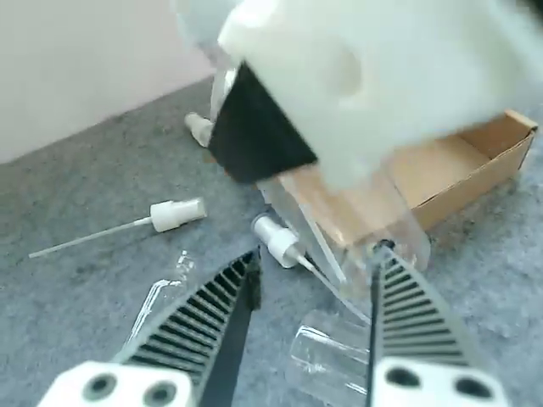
(1) Tell me the distance from the camera to the spot at (183, 81). In cm, please.
Solution: Maybe 43.9cm.
(2) Can you tell if the spot at (302, 132) is closer to the camera than the spot at (438, 268)? Yes or no?
Solution: yes
(3) Give the depth of the spot at (524, 343) relative to the camera. In cm, please.
Solution: Estimated at 20.4cm.
